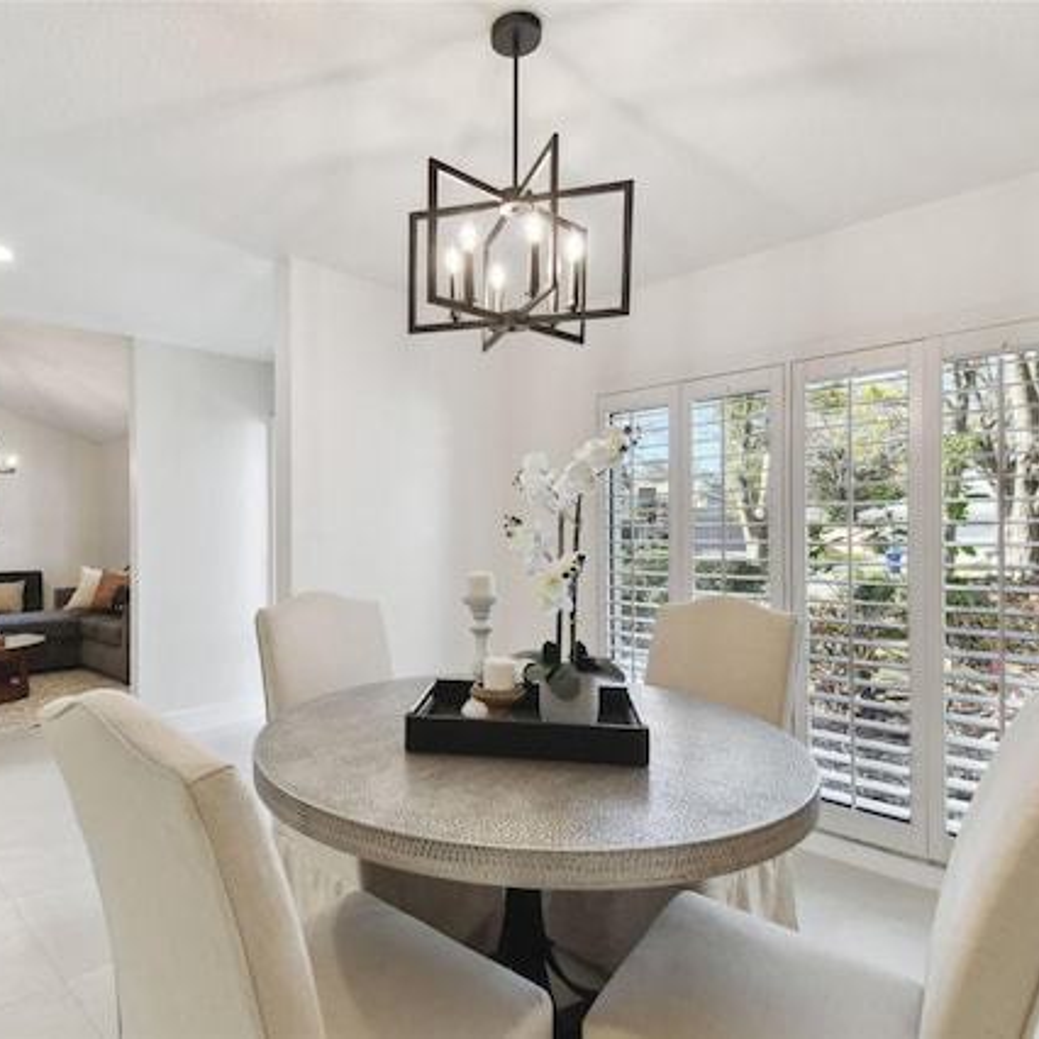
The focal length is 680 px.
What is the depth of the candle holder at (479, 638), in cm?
175.4
